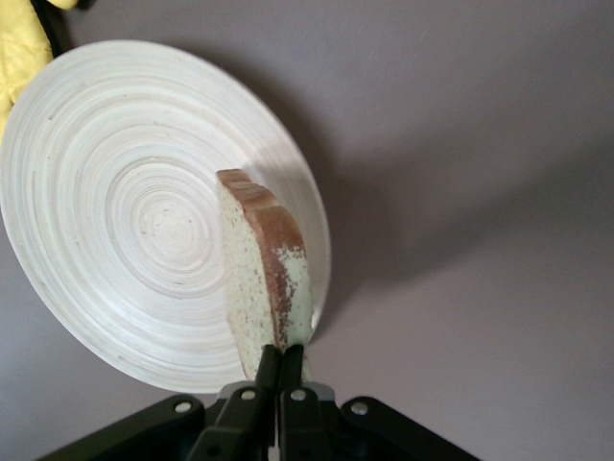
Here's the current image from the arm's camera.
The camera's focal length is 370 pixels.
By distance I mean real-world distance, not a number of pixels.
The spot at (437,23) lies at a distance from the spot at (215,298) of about 266 millimeters.
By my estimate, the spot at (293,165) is 246 millimeters from the camera.
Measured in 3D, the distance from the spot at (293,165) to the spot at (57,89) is 191 millimeters.
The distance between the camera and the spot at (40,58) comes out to 286 millimeters.
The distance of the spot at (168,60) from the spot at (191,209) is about 114 millimeters.
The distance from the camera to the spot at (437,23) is 229 millimeters.
